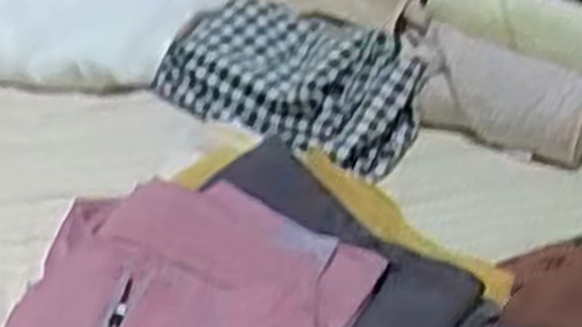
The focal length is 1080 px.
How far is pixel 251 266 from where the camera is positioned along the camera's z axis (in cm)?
70.7

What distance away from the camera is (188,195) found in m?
0.76

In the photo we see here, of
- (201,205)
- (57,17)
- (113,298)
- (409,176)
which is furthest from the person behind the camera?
(57,17)

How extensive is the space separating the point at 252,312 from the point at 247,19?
368 millimetres

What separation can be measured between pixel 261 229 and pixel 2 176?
285 millimetres

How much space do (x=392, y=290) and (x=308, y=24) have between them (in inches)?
14.01

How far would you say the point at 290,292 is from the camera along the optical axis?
693mm

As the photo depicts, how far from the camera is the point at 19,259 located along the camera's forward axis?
831mm

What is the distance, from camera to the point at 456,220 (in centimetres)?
88.0

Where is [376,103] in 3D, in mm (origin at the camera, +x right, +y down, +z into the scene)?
(72, -51, 917)

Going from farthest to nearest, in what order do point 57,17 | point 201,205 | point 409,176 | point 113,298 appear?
point 57,17, point 409,176, point 201,205, point 113,298

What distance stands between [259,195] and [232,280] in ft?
0.26

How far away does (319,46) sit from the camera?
3.090ft

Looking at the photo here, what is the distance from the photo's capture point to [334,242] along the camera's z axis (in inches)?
28.50

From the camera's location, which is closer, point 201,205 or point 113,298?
point 113,298

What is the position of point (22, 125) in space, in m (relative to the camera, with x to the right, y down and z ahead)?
(-0.246, -0.035, 0.982)

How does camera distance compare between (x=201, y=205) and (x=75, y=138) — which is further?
(x=75, y=138)

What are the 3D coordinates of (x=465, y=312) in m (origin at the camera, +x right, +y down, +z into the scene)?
(0.107, 0.091, 0.672)

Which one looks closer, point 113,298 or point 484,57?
point 113,298

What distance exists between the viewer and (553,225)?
85.3 cm

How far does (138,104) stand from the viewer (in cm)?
99.9

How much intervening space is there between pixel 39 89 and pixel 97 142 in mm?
114

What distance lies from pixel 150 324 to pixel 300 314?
9.4 centimetres
